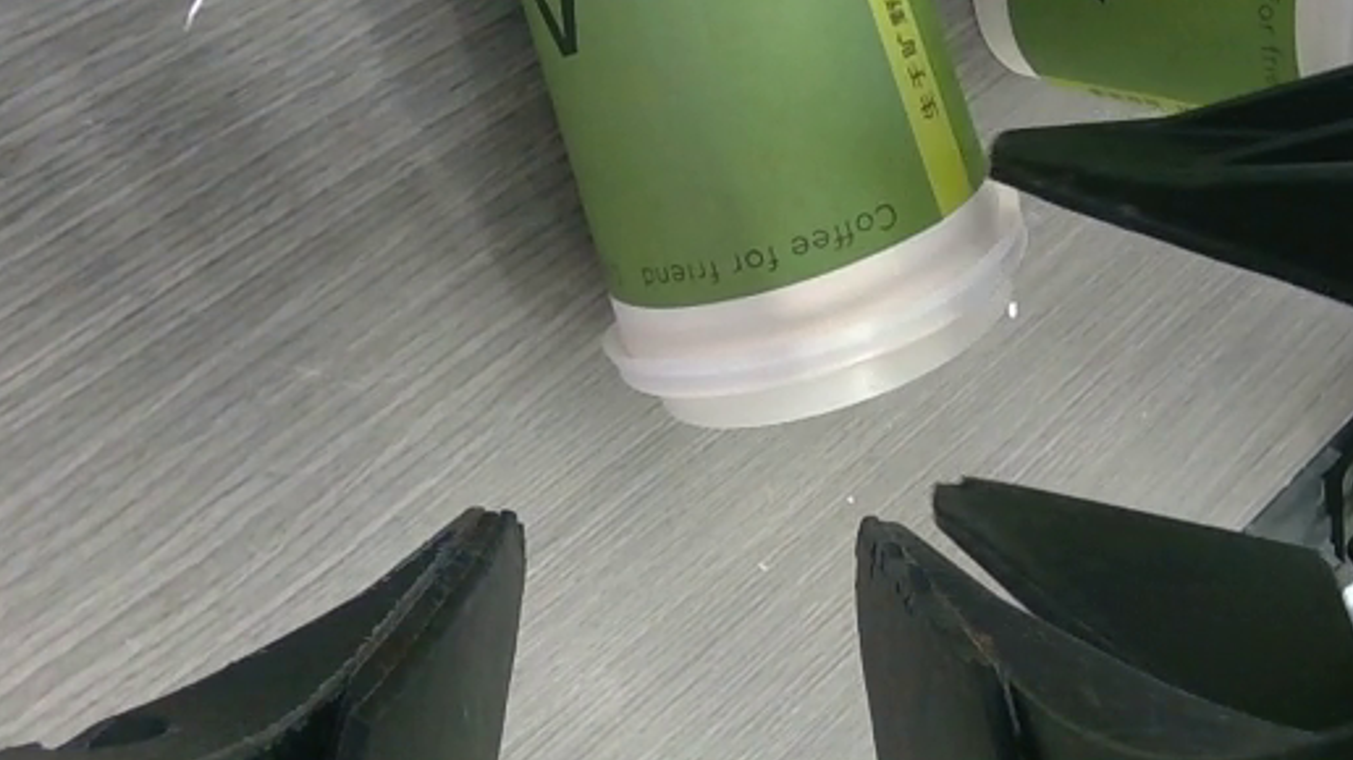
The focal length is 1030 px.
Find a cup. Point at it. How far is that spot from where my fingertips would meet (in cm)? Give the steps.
Where the fingertips would meet: at (684, 532), depth: about 14.9 cm
Cup: at (806, 242), depth: about 17.3 cm
Ahead = object depth - fingertip depth = 17.3 - 14.9 = 2.4 cm
Right of the fingertips: about 2.0 cm
Down from the fingertips: about -4.6 cm
Distance = sqrt(ahead^2 + right^2 + down^2) = sqrt(2.4^2 + 2.0^2 + (-4.6)^2) = 5.6 cm
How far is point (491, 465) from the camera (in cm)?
24.1
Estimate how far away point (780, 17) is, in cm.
16.4
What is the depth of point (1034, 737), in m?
0.074
